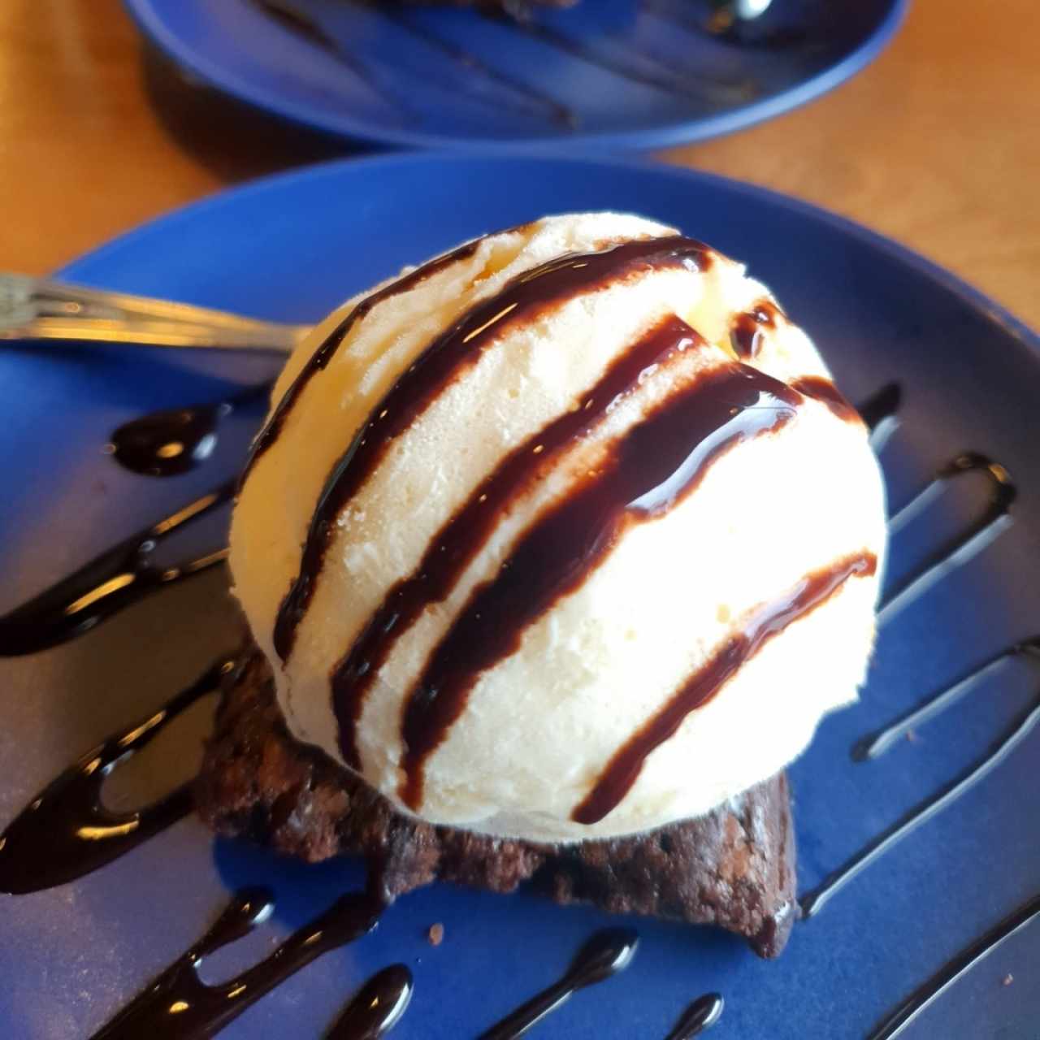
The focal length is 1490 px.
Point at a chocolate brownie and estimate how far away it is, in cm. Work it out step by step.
Location: (416, 851)
Edge pixels: (204, 772), (795, 901)
Span in the image = sqrt((795 - 204)^2 + (901 - 772)^2) = 605 px
Real span: about 6.9 cm
Depth = focal length * real span / span in the image = 1490 * 6.9 / 605 = 17.0 cm
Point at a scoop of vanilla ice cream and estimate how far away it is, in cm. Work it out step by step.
Location: (631, 582)
Edge pixels: (257, 463), (871, 630)
Span in the image = sqrt((871 - 257)^2 + (630 - 463)^2) = 636 px
Real span: about 6.4 cm
Depth = focal length * real span / span in the image = 1490 * 6.4 / 636 = 15.0 cm
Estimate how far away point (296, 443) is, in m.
0.159
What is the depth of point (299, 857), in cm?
16.9
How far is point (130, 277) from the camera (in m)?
0.218
